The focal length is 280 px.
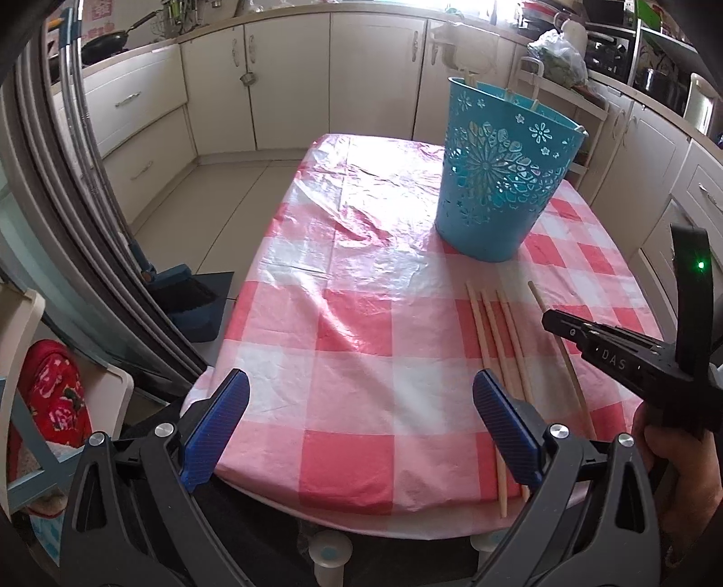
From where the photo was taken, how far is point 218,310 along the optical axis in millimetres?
671

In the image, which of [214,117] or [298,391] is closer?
[298,391]

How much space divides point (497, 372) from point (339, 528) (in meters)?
0.155

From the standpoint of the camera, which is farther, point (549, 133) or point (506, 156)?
point (506, 156)

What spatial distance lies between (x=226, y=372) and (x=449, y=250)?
228mm

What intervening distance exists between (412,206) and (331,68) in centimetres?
99.5

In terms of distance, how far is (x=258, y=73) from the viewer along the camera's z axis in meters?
0.861

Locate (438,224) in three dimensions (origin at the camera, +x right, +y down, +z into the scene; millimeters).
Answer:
(84, -72, 279)

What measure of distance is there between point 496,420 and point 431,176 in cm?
35.0

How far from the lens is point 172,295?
0.514m

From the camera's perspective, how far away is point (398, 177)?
348 millimetres

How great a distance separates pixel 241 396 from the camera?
104mm

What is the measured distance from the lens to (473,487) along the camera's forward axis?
5.12 inches

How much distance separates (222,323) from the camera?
0.682m

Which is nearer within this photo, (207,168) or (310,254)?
(310,254)

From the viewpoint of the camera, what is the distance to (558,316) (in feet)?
0.608

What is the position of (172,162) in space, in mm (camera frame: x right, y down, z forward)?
(-908, -635, 1016)
